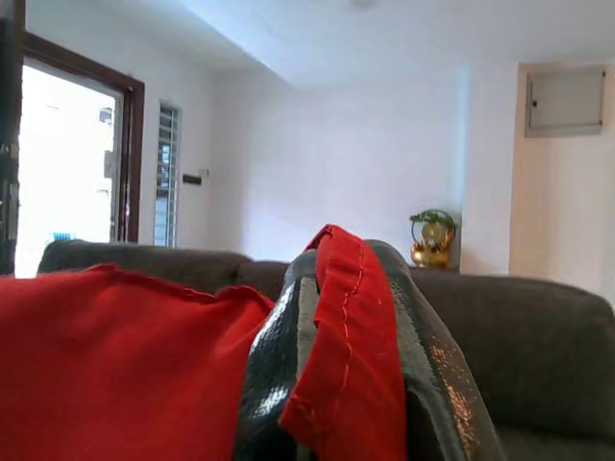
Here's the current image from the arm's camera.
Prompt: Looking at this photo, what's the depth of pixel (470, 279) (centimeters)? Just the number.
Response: 67.6

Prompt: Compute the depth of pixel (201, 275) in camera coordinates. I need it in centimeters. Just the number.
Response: 86.2

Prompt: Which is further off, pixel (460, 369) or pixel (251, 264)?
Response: pixel (251, 264)

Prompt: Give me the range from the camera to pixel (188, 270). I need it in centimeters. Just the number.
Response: 86.9

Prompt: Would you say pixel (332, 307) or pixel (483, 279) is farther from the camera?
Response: pixel (483, 279)

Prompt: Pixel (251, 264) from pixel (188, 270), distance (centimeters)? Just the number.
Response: 14.3

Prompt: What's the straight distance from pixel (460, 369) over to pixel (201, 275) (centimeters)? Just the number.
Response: 84.9

